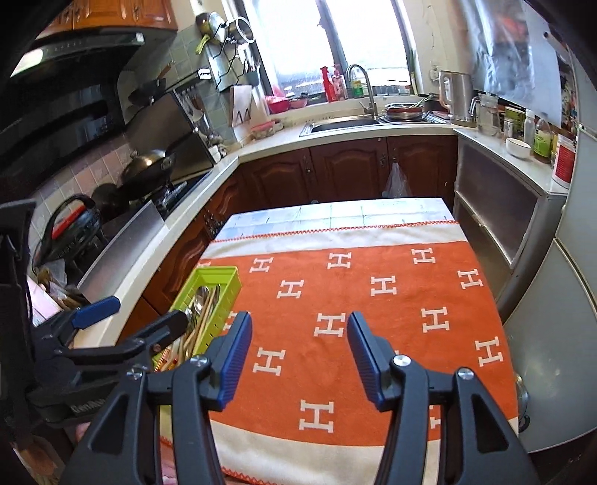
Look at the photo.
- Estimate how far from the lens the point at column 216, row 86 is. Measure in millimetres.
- 898 mm.
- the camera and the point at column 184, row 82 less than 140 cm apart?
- Yes.
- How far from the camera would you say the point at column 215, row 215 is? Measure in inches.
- 32.8 in.
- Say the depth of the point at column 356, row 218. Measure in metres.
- 0.557 m.
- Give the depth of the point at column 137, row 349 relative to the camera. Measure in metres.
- 0.089 m.
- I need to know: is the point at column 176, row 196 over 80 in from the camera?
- No.
